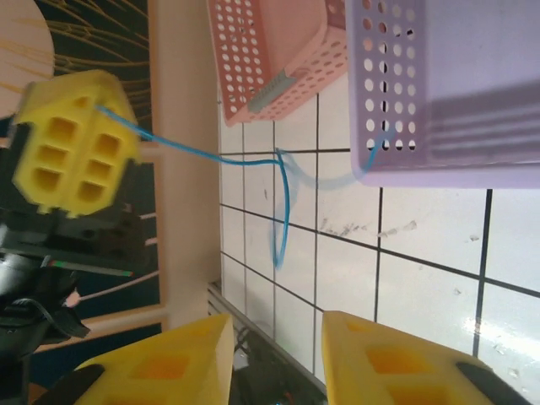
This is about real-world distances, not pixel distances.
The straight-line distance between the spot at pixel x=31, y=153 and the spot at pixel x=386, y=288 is 308 mm.
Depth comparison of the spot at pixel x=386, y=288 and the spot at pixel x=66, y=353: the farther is the spot at pixel x=66, y=353.
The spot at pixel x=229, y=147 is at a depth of 623 mm.
